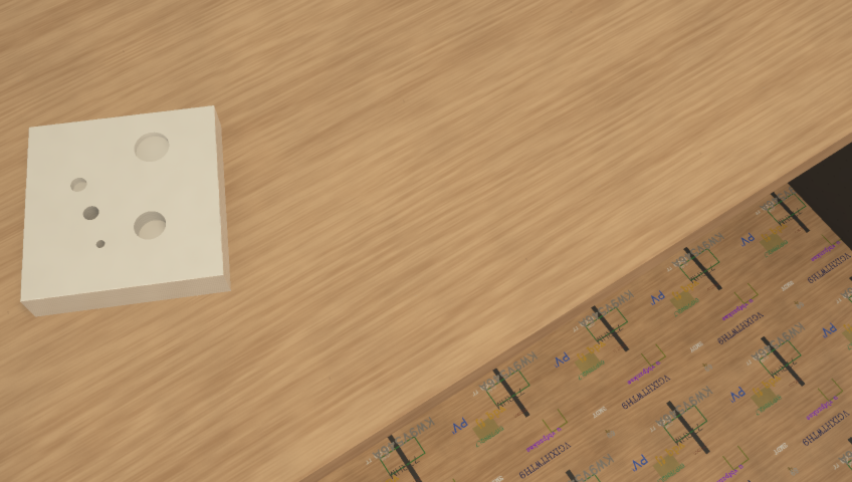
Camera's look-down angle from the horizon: 63 degrees
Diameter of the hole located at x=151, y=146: 1 in
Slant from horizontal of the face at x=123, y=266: 0 degrees
